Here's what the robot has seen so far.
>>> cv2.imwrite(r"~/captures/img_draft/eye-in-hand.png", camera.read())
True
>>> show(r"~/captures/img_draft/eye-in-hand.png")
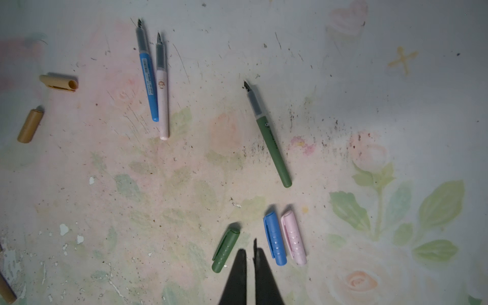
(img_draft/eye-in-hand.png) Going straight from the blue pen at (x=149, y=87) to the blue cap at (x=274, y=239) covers 23.4cm.
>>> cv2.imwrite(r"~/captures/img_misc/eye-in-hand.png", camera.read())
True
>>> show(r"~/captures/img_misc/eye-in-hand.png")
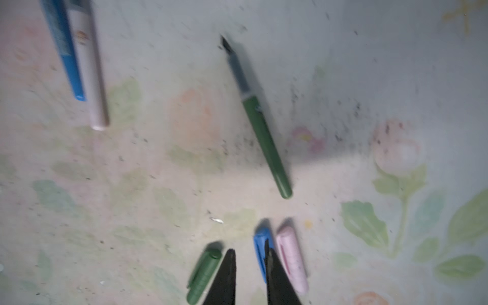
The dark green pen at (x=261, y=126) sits 12.9cm from the camera.
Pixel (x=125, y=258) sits 17.7cm from the camera.
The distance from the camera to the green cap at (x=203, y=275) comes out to 15.8cm.
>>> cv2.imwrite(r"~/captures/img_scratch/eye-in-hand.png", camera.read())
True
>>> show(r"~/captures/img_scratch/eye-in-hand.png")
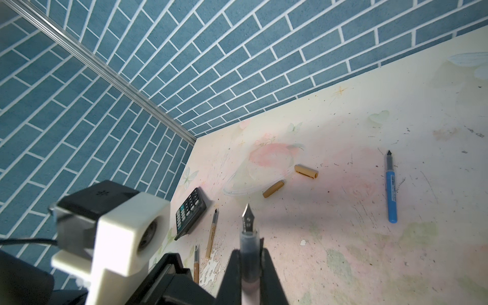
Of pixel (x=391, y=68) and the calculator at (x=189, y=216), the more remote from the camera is the calculator at (x=189, y=216).
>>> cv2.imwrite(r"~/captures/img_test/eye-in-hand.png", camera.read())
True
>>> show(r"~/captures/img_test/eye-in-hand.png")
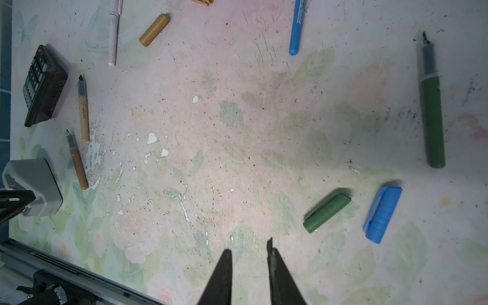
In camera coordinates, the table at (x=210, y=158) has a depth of 24.9cm.
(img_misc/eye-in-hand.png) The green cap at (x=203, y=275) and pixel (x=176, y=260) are 3.4cm apart.
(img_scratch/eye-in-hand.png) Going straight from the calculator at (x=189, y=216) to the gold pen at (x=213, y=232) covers 10.3cm.
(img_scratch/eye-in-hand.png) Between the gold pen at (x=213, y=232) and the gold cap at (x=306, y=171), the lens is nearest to the gold cap.
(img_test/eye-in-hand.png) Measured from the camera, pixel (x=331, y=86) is 19.7cm away.
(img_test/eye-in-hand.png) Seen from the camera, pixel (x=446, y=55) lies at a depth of 16.5cm.
